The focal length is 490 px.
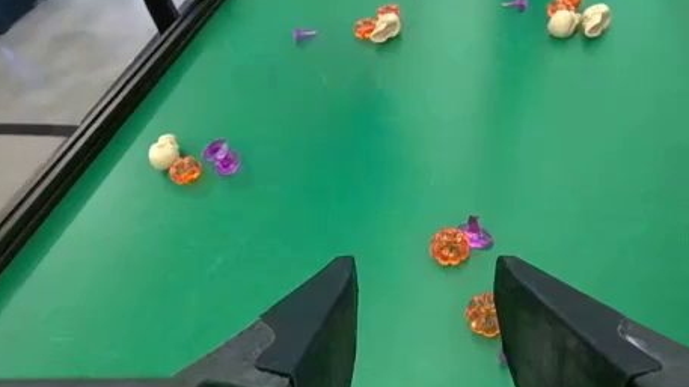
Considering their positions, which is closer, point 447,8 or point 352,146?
point 352,146

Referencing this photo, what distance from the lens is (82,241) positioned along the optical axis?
14.72 inches

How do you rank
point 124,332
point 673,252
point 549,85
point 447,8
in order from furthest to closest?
point 447,8, point 549,85, point 124,332, point 673,252

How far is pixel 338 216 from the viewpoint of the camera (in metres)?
0.331

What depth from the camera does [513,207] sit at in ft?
0.985

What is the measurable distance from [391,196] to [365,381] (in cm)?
12.8

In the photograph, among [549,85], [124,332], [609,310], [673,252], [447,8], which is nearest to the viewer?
[609,310]

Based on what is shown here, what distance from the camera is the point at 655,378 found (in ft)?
0.178

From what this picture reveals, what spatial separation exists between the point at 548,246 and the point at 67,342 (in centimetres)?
29.8

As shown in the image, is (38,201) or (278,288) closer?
(278,288)

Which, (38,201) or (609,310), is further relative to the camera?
(38,201)

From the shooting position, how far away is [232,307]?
0.300m

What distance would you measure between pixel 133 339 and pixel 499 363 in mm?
214

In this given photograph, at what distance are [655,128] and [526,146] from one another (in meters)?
0.087

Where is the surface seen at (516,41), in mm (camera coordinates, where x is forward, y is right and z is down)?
(418, 151, -133)

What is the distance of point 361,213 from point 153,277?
0.144 meters

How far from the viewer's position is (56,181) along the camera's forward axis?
0.411 m

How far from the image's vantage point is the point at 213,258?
0.333m

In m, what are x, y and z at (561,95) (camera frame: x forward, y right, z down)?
(0.360, 0.166, -0.075)

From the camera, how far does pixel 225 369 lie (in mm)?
62

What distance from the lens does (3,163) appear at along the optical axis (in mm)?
1882

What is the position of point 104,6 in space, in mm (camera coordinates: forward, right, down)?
(2647, -1251, -981)

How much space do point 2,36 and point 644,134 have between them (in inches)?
125.07
